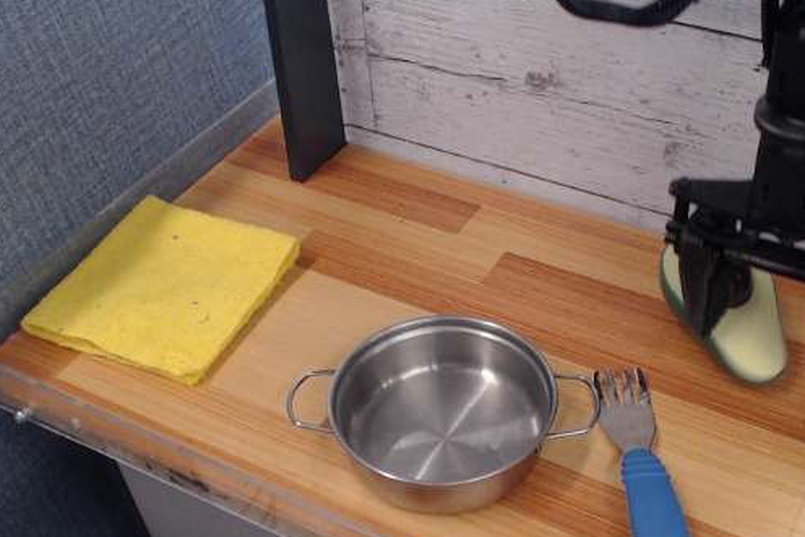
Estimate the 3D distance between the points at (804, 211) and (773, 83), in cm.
5.2
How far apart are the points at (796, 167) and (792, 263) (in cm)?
4.8
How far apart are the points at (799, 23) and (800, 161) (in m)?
0.051
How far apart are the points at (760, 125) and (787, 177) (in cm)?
2.5
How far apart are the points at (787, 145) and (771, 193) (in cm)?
2.9
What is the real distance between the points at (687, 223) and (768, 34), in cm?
9.2
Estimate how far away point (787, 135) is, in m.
0.362
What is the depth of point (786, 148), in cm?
37.5
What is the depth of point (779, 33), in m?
0.353
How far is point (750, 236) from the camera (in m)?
0.423
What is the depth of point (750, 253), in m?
0.419
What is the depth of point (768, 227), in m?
0.397
